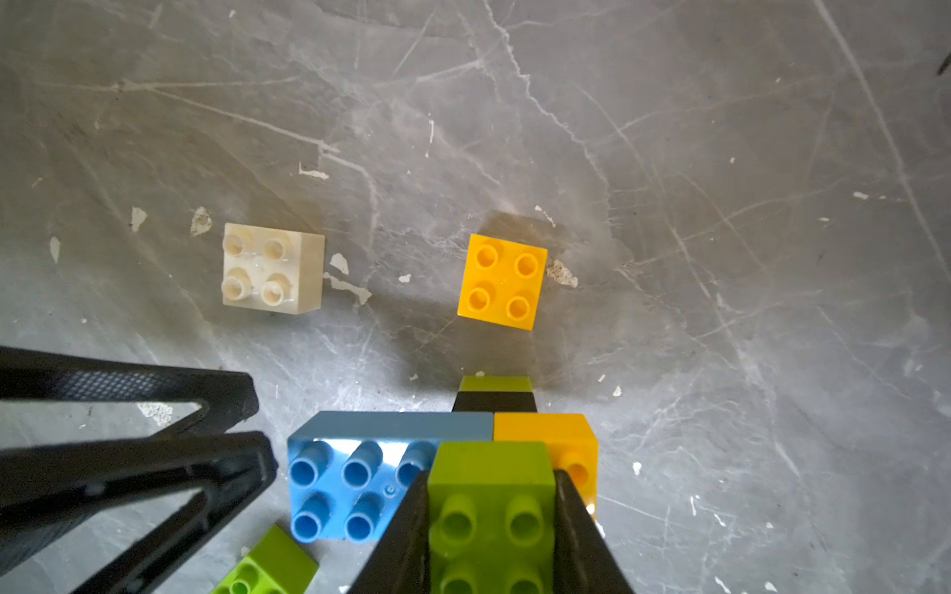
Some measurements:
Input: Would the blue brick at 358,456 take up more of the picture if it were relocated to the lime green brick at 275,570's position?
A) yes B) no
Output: B
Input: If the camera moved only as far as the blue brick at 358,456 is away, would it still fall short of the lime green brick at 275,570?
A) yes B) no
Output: A
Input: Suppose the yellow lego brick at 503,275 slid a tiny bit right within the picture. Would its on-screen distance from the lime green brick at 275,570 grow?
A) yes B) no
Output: A
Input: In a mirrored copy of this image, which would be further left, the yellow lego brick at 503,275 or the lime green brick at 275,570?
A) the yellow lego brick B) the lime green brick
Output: A
